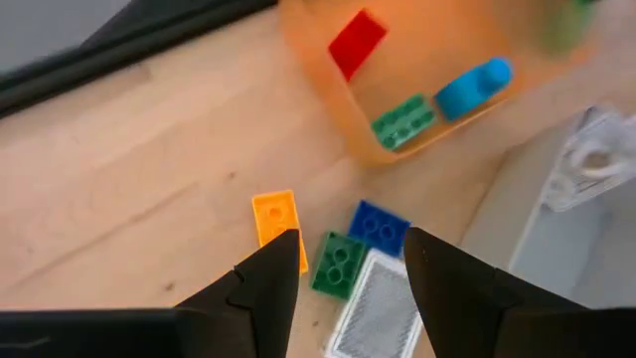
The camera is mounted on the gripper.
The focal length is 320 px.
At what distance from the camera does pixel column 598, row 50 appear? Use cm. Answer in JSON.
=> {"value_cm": 39.2}
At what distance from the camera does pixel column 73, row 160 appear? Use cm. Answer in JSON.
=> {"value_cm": 24.3}
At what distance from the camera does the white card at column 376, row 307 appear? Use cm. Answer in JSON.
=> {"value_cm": 25.3}
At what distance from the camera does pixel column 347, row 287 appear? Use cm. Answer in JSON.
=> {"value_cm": 24.8}
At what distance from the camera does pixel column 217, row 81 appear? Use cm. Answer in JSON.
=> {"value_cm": 28.0}
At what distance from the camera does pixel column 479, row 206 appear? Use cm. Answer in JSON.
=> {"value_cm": 31.2}
